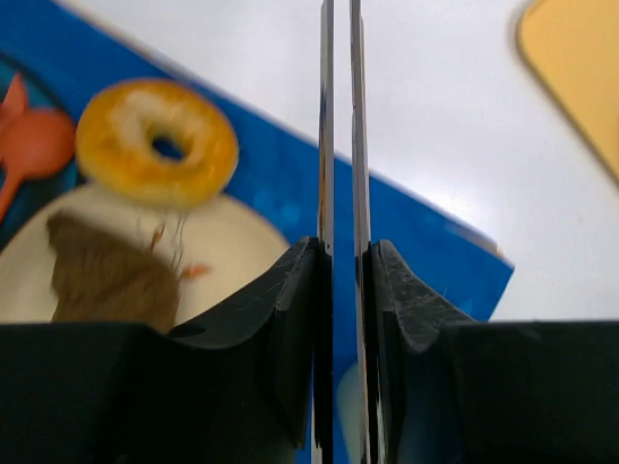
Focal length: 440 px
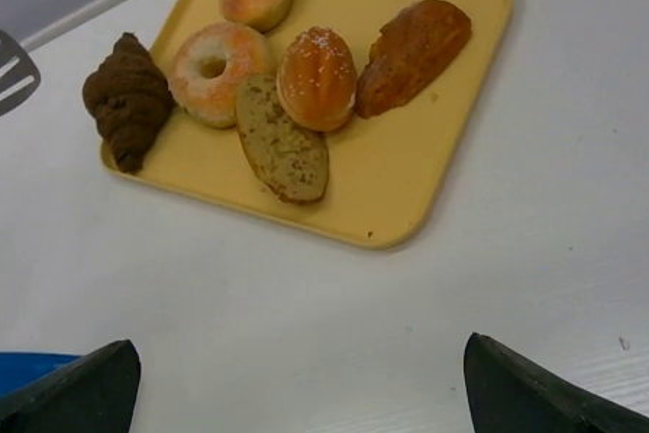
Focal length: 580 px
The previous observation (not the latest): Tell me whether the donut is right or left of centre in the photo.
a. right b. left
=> b
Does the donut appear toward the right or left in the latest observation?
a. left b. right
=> a
